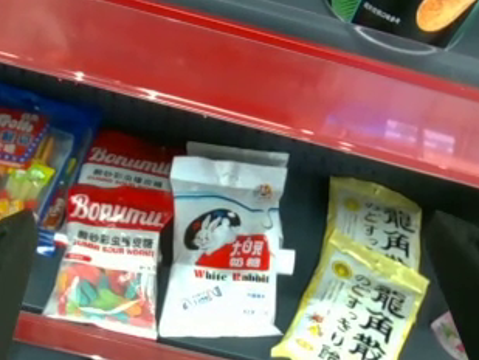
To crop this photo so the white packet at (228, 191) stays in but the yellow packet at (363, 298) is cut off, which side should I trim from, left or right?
right
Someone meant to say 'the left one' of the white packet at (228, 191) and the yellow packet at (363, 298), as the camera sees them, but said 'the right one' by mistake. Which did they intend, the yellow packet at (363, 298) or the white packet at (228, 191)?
the white packet
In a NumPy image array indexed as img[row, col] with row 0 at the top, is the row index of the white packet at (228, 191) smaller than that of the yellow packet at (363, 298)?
yes
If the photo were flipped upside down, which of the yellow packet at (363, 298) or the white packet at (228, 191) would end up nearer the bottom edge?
the white packet
